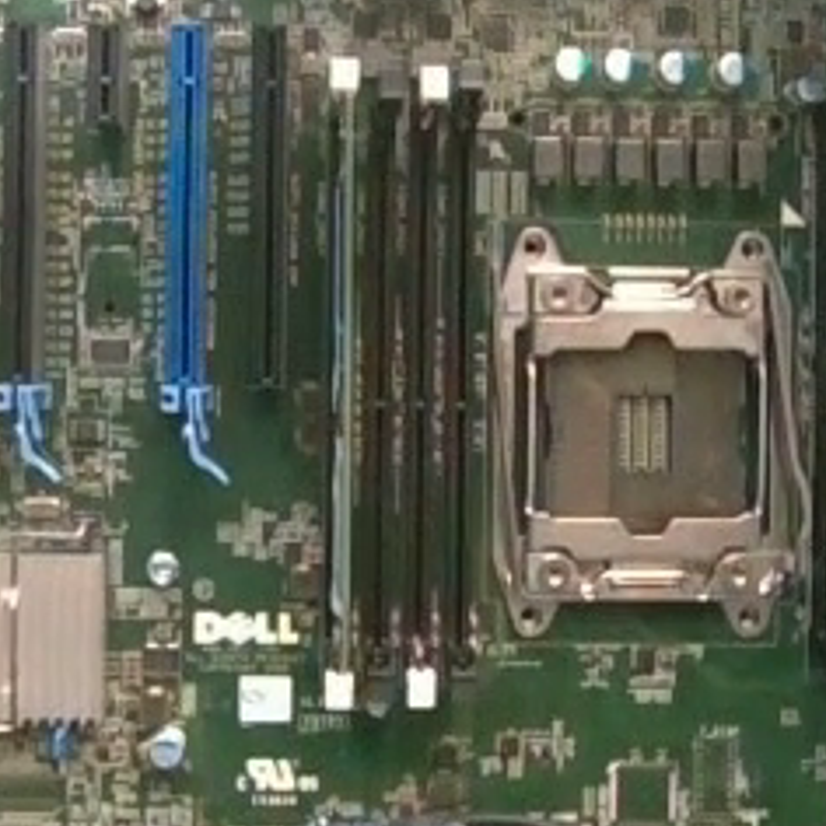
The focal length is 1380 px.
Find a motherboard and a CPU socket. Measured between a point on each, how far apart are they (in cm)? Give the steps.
Motherboard: at (383, 313), depth: about 35.3 cm
CPU socket: at (649, 428), depth: about 35.4 cm
Difference in the image plane: about 7.5 cm
Depth difference = 35.4 - 35.3 = 0.1 cm
Straight-line distance = sqrt(difference in the image plane^2 + depth difference^2) = sqrt(7.5^2 + 0.1^2) = 7.5 cm
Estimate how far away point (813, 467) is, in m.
0.36
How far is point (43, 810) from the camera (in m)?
0.35
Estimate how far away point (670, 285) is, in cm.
35.4
